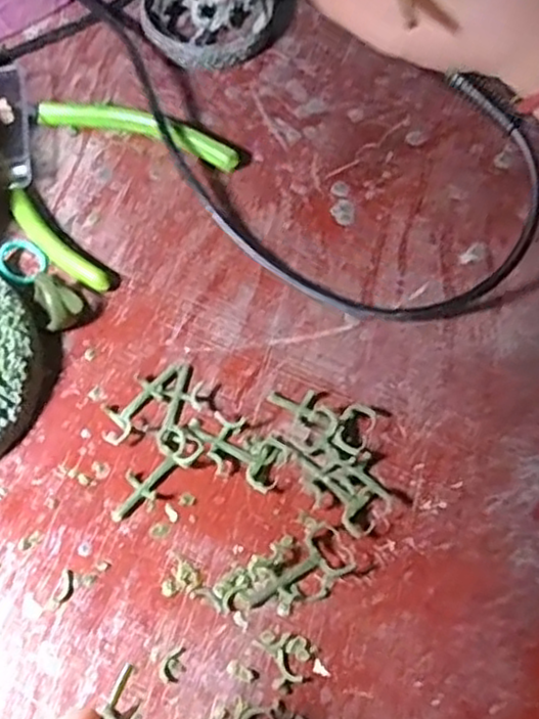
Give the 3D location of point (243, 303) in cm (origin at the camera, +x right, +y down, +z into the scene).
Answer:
(-1.3, -2.4, 31.6)

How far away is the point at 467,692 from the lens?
0.249m

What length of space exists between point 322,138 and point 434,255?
0.082 m

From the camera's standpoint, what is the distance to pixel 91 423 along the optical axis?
286 mm

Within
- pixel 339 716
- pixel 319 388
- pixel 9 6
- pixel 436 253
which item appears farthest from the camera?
pixel 9 6

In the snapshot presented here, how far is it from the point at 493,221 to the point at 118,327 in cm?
17.8

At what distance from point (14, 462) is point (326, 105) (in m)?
0.233

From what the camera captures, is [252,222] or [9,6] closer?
[252,222]

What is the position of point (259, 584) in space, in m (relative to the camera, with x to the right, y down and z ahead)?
(-0.004, 0.086, 0.259)

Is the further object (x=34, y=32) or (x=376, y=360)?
(x=34, y=32)

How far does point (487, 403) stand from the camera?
0.301 m

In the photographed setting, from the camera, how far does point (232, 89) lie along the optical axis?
370 millimetres

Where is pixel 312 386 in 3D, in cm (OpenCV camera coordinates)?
(1.7, 1.3, 30.0)

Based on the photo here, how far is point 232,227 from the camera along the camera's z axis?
1.065 ft

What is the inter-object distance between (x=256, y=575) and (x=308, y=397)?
76mm

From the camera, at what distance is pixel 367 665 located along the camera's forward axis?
0.821ft

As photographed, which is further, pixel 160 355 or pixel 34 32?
pixel 34 32

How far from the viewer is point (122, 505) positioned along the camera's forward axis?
0.268 meters

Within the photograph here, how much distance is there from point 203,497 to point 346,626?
0.239 feet

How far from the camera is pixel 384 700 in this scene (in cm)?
24.6

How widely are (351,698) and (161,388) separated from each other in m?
0.140

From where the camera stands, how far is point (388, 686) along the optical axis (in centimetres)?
24.8

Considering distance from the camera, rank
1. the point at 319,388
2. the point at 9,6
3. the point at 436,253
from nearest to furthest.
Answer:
the point at 319,388
the point at 436,253
the point at 9,6
